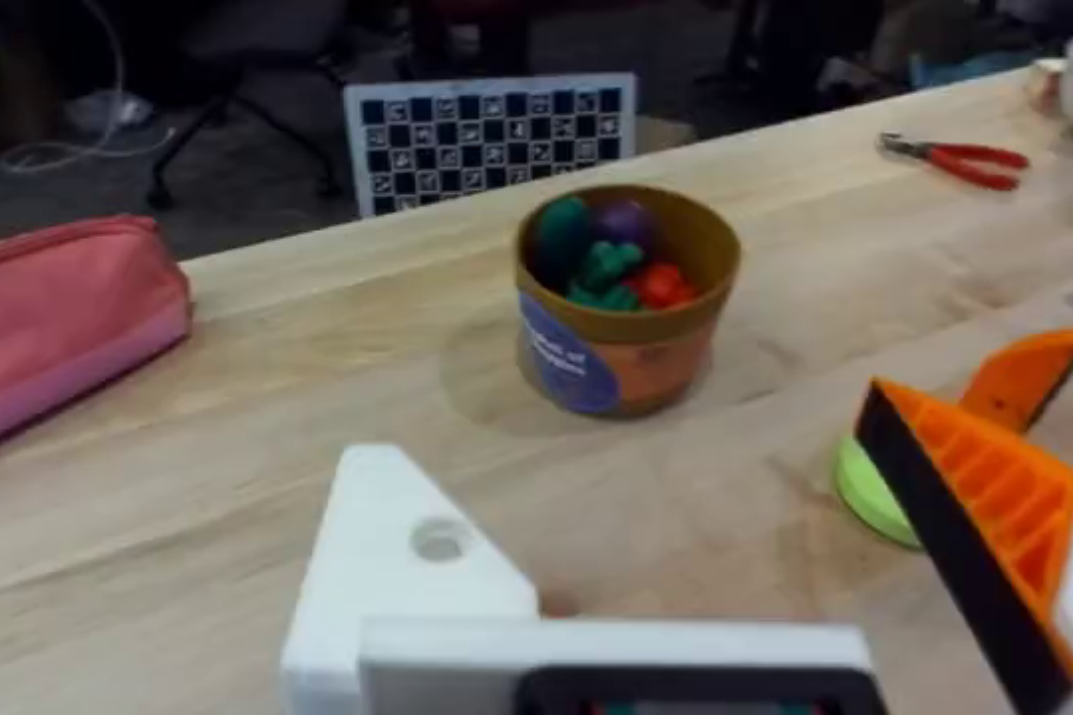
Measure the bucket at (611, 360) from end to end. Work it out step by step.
Real size ≈ 15.7 cm
Endpoints: (627, 185), (627, 416)
Apparent size = 416 − 185 = 231 px
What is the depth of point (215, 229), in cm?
233.5
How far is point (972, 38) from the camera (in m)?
2.320
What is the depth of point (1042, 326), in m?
0.534
